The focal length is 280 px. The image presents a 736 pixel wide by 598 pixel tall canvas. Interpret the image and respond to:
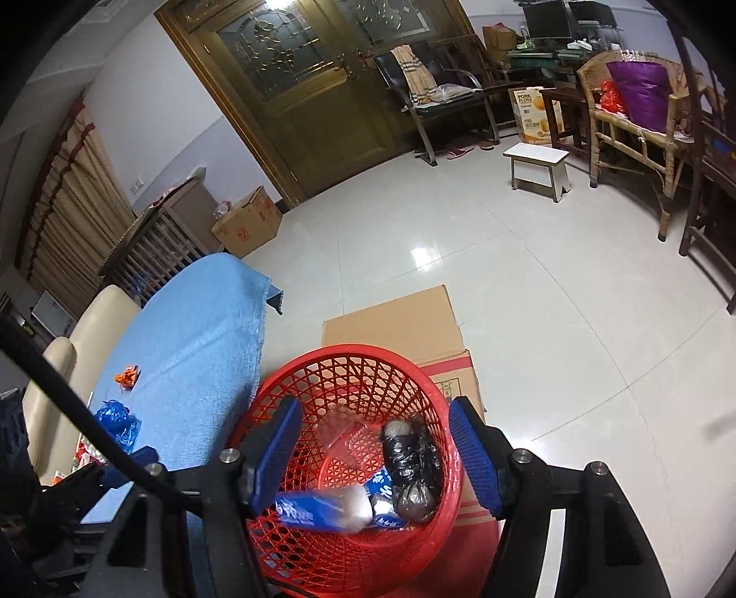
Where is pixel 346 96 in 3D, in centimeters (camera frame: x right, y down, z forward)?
(-21.9, -189.4, 179.2)

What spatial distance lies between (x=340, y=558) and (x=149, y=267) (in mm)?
2593

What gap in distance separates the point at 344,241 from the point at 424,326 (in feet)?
4.283

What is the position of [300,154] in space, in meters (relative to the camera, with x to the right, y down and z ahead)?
(-0.634, -1.496, 2.124)

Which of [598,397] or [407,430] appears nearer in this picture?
[407,430]

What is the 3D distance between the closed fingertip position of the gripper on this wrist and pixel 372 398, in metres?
0.195

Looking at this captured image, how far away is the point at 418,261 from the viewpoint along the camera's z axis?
1.220 meters

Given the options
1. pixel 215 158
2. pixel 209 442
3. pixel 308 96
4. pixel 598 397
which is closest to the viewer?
pixel 209 442

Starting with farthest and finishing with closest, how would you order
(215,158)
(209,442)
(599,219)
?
(215,158) → (599,219) → (209,442)

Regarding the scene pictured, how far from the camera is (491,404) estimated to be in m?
0.715

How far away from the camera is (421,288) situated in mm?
1112

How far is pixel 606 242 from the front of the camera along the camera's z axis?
0.816m

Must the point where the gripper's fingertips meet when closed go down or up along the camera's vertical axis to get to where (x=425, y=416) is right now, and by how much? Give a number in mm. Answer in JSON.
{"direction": "down", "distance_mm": 51}

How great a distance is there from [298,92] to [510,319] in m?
2.339

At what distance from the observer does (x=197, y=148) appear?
180.4 cm

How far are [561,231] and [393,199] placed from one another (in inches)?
42.00

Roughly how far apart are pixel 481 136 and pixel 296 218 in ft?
5.632

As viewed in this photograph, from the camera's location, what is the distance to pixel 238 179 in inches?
83.97

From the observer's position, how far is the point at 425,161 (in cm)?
190.3

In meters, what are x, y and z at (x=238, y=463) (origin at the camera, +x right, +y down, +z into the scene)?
(-0.041, 0.043, 0.072)

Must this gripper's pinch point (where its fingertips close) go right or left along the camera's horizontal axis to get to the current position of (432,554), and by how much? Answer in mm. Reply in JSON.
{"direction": "right", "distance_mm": 39}

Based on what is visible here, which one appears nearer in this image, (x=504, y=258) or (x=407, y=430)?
(x=407, y=430)

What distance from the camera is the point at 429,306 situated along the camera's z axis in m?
0.436

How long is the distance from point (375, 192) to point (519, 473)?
206.5 cm

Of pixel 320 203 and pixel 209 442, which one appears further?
pixel 320 203

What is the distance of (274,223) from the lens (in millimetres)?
2234

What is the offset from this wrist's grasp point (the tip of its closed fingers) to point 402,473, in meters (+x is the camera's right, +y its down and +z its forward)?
(0.030, 0.118, 0.134)
